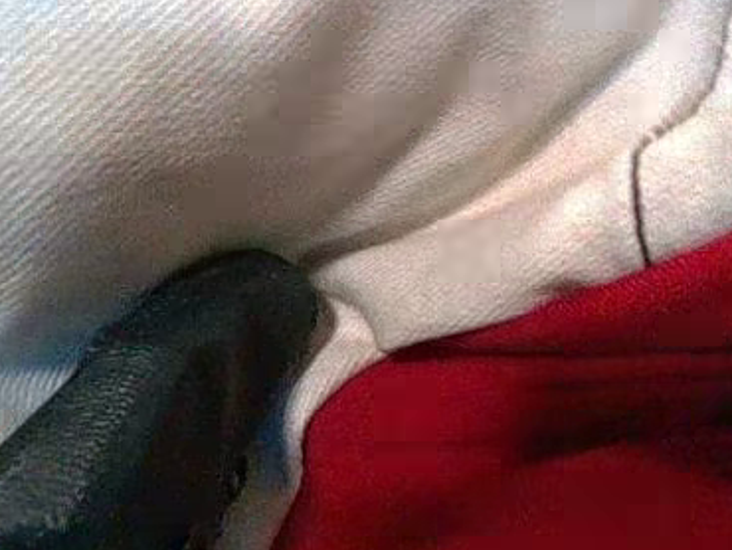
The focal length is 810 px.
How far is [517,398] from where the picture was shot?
96 millimetres

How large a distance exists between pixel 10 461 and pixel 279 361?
0.123 ft

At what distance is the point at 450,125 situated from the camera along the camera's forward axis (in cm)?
8.6

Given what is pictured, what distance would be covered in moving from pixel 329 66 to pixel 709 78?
4.0cm

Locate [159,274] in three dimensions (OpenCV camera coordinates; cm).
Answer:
(-2.2, 0.0, 8.8)

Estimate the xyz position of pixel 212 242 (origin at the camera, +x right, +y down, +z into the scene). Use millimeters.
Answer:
(-16, -3, 89)

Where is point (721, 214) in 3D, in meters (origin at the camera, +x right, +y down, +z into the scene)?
(0.036, -0.006, 0.079)

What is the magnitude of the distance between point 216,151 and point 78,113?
12mm

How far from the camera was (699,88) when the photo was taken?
8.2 centimetres

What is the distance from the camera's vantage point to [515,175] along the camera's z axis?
91mm

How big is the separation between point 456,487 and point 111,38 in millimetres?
64

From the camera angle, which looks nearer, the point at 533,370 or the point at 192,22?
the point at 192,22

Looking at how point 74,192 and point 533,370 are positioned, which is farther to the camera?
point 533,370

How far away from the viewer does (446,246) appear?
0.095m

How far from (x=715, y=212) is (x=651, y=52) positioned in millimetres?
19

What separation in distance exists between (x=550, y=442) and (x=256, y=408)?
35mm

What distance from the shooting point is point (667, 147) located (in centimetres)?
8.1

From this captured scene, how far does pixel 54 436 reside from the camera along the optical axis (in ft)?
0.214

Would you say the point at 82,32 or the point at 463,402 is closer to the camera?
the point at 82,32

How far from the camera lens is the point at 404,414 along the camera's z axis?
100mm

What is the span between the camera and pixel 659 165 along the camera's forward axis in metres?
0.081
